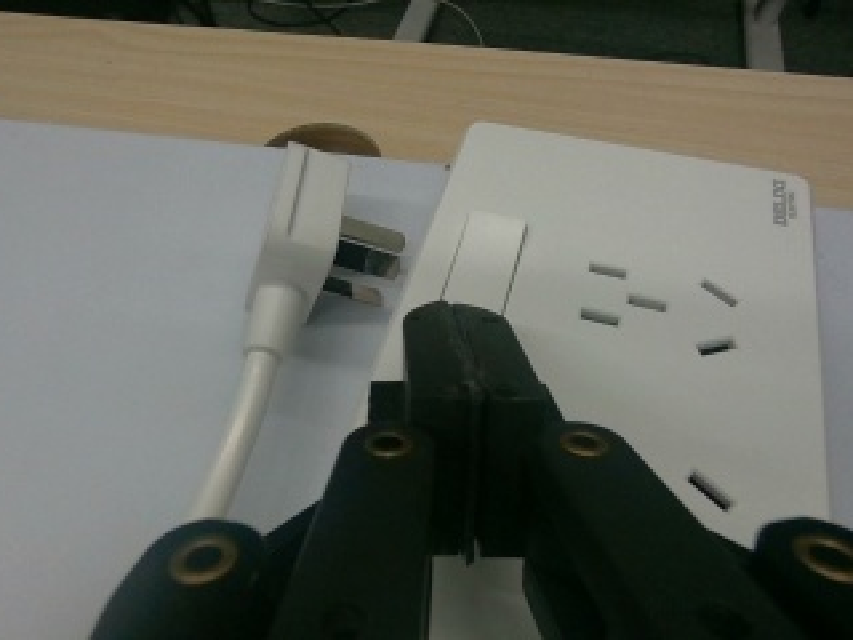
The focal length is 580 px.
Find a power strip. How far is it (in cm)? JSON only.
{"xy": [633, 249], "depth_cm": 13.1}
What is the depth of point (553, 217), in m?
0.138
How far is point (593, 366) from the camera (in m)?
0.116
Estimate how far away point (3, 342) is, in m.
0.158
